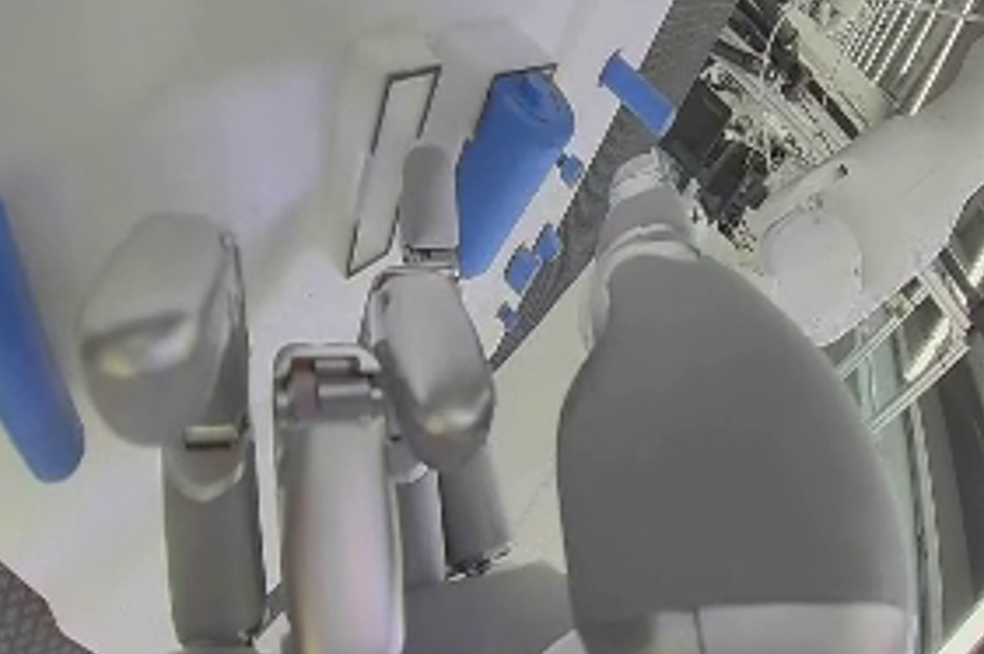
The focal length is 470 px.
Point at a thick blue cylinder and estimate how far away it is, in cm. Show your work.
Pixel: (523, 127)
Opposite edges: (464, 151), (533, 192)
Apparent span = √((533 - 464)² + (192 - 151)²) = 80 px
True span ≈ 2.4 cm
Distance = focal length × true span / apparent span = 470 × 2.4 / 80 = 14.1 cm
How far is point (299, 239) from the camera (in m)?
0.119
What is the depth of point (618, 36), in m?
0.237
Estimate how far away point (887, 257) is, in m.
0.303
